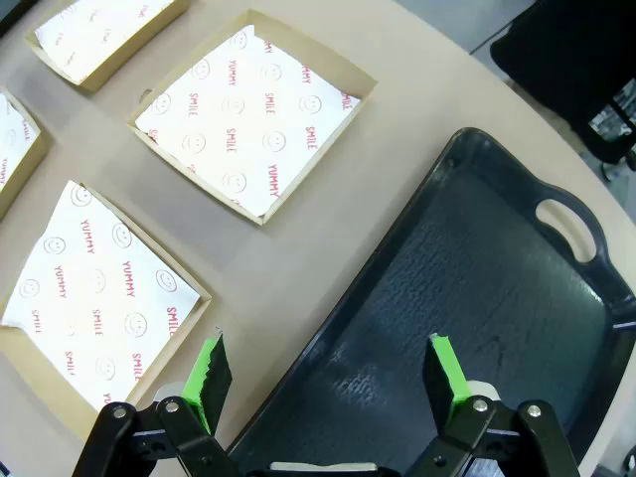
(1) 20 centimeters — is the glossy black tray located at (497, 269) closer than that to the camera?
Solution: No.
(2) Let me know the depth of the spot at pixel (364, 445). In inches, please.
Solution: Close to 9.2 inches.
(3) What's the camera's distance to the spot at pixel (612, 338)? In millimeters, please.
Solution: Close to 277 millimeters.
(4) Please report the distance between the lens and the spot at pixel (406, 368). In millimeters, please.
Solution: Around 247 millimeters.
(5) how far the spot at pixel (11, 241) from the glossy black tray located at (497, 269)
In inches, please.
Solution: Looks like 16.1 inches.
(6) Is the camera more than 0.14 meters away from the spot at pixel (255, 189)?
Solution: Yes.
